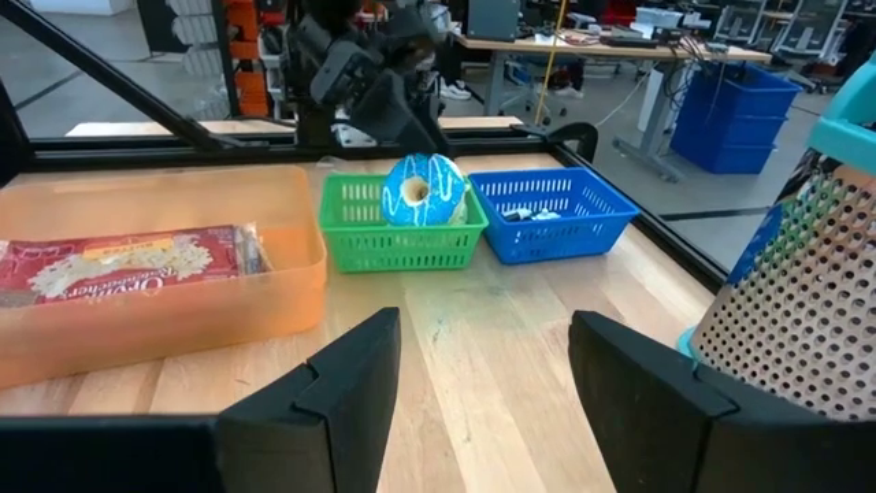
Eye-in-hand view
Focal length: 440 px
Prompt: Would the fingers be to the left of the green basket at (372,247) in this picture? Write 1 for yes and 0 for no.
Response: 0

Prompt: Would the red food packet at (86,267) have to move left to line up with the gripper? Write 1 for yes and 0 for no.
Response: 0

Prompt: Is the blue doughnut at (424,185) offset to the right relative to the end effector? Write 1 for yes and 0 for no.
Response: 0

